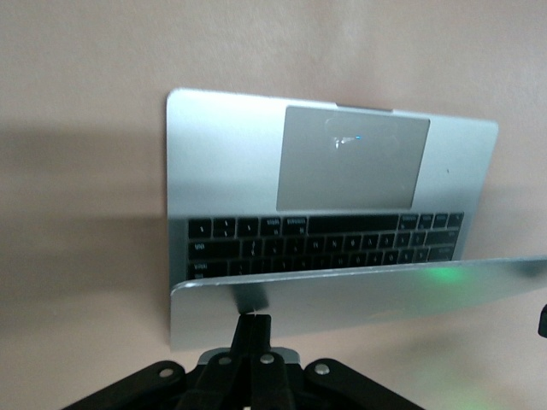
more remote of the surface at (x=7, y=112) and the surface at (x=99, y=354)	the surface at (x=99, y=354)
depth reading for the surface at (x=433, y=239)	35 cm
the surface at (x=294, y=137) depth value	26 cm
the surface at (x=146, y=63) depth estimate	22 cm
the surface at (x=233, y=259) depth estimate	28 cm
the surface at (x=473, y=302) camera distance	27 cm
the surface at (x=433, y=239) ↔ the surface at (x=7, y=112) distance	37 cm
